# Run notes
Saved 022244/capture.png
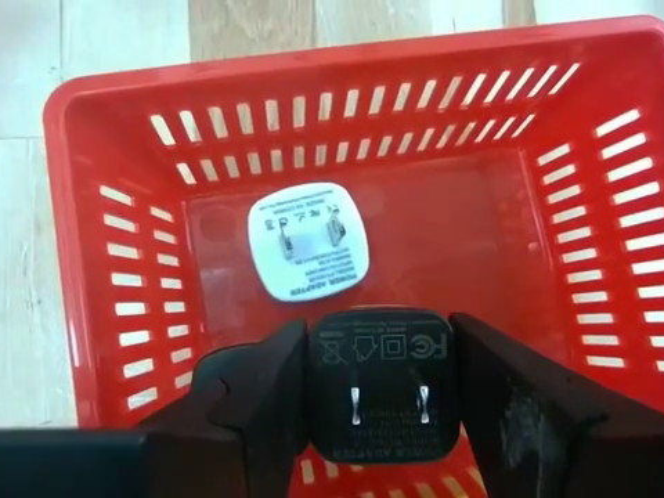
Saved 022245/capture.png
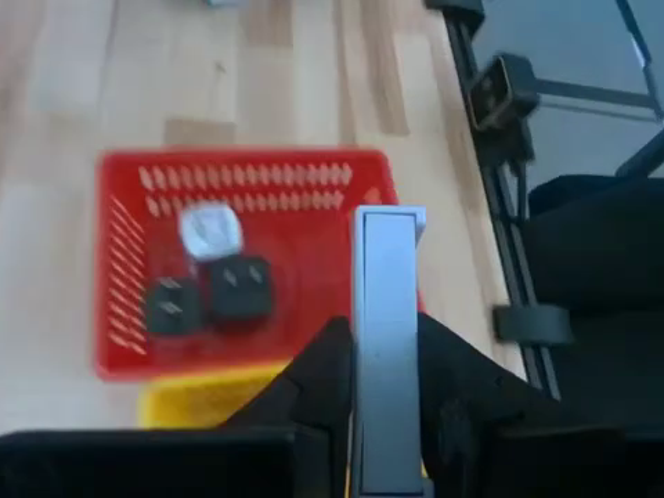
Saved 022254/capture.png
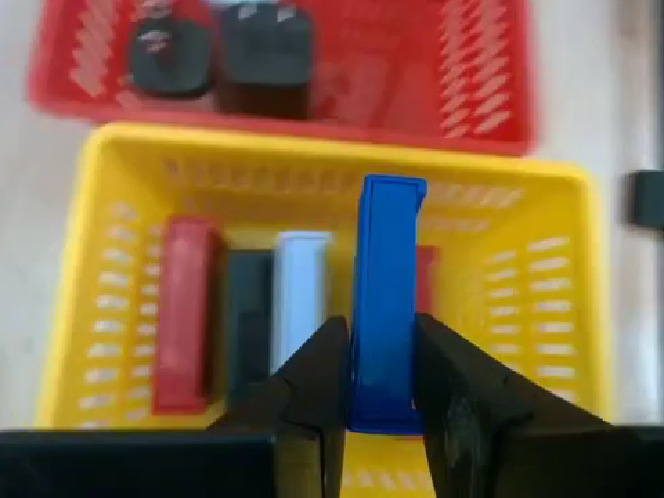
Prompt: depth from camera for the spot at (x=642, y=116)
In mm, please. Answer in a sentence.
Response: I'd estimate 213 millimetres.

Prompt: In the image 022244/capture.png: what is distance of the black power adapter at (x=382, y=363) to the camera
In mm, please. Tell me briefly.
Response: 92 millimetres, roughly.

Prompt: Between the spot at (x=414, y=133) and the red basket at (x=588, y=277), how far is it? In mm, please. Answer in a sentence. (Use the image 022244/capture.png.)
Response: I get 75 millimetres.

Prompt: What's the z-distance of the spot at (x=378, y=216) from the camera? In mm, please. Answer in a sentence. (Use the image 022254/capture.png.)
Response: The depth is 110 millimetres.

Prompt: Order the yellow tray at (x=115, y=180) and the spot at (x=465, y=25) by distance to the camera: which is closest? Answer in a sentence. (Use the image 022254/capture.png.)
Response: The yellow tray at (x=115, y=180) sits closer.

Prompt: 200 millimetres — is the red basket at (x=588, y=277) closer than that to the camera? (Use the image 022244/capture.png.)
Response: Yes.

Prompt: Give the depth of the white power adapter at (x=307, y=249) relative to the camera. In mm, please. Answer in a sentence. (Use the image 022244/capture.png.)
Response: It's 116 millimetres away.

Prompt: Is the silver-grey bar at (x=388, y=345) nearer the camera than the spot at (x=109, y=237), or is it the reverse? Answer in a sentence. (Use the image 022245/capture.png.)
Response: The silver-grey bar at (x=388, y=345) is closest.

